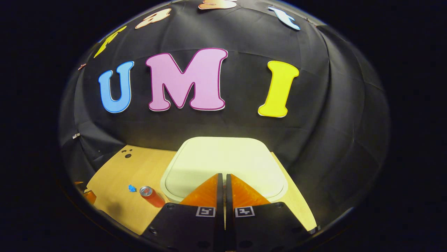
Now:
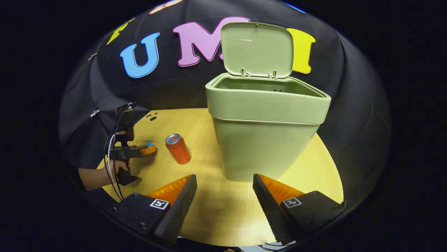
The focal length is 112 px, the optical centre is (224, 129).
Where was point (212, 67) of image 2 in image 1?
[183, 114]
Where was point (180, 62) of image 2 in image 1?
[151, 105]
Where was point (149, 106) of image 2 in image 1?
[125, 140]
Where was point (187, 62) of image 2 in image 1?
[157, 106]
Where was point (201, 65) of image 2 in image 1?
[172, 112]
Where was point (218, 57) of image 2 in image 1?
[189, 104]
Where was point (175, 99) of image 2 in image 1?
[148, 140]
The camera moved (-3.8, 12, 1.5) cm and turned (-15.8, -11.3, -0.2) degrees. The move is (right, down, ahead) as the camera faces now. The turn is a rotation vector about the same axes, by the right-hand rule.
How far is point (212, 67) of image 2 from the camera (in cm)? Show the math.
Same point in image 1: (183, 114)
Lens distortion: too large to triangulate
Depth ≈ 44.2 cm
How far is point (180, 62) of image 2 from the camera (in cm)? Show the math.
Same point in image 1: (151, 105)
Lens distortion: too large to triangulate
Depth ≈ 42.1 cm
